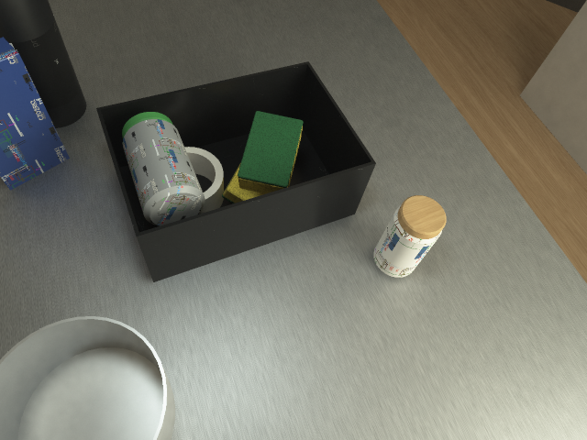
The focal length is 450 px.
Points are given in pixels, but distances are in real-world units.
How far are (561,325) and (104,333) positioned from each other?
580mm

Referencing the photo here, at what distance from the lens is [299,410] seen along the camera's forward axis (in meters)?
0.520

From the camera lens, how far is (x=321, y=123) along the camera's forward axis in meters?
0.673

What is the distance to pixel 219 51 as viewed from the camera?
83.0 cm

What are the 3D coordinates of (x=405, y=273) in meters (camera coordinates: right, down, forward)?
(0.151, 0.072, 0.610)

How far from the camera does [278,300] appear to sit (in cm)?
58.8

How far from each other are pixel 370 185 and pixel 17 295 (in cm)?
50.5

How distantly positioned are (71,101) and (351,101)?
45.4cm

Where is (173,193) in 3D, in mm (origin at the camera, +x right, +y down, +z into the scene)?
(-133, -29, 501)

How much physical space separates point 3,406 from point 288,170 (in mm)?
399

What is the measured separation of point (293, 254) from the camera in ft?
2.053

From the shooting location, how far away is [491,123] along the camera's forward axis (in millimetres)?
2020

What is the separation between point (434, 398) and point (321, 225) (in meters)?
0.266

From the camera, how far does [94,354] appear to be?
523 millimetres

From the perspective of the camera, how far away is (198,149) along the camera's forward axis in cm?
63.9

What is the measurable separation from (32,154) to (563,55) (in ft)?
6.629

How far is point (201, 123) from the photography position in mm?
663

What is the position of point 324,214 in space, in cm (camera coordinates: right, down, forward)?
(4.3, -0.7, 63.0)
